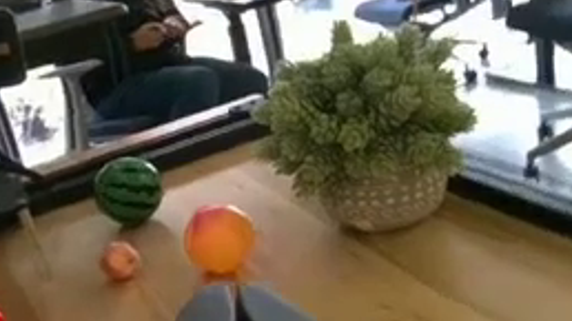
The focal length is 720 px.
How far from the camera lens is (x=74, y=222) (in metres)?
0.688

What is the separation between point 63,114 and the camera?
2624mm

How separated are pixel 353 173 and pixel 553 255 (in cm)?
13.5

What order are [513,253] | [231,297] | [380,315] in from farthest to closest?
[513,253] > [380,315] > [231,297]

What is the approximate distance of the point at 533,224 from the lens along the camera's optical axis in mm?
531

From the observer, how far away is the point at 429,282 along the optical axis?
1.584 ft

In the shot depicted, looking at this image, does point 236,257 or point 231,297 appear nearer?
point 231,297

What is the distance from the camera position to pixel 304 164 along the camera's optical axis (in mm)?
502

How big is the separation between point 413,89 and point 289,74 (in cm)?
8.8

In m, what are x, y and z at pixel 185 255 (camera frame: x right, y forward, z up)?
(-0.082, 0.573, -0.077)

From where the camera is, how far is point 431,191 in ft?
1.765

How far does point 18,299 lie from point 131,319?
0.397ft

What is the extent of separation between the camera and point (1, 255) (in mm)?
641

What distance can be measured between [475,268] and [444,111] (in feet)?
0.345

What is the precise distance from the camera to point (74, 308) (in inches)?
20.32

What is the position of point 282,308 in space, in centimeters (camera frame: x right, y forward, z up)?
(-0.1, 9.6, -2.0)

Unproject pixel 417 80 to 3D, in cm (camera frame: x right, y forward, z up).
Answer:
(8.4, 49.6, 5.2)

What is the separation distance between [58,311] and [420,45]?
12.71 inches

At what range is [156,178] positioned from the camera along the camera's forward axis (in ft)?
2.110

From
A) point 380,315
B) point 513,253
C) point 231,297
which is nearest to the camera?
point 231,297

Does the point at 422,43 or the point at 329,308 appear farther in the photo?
the point at 422,43

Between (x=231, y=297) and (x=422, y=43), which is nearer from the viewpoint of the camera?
(x=231, y=297)

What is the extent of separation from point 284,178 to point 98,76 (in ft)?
6.532
